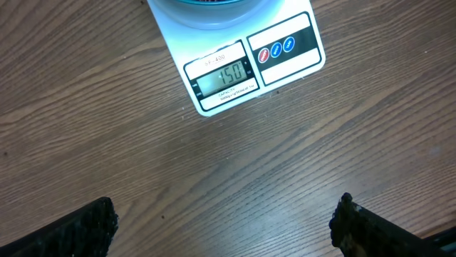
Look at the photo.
The span of the display from edge to edge is 21 mm.
In camera coordinates, the display has a depth of 252 mm.
The longest measurement of the display is around 52 mm.
